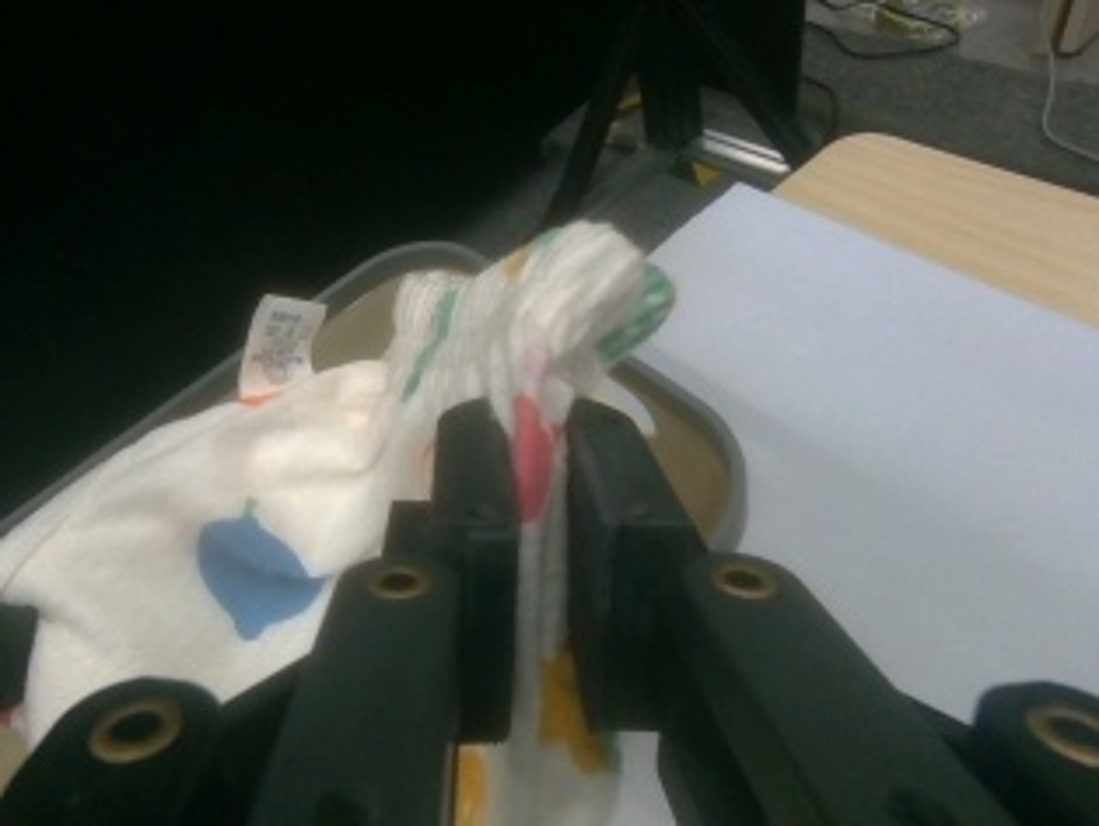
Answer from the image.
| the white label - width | 0.6 inches |
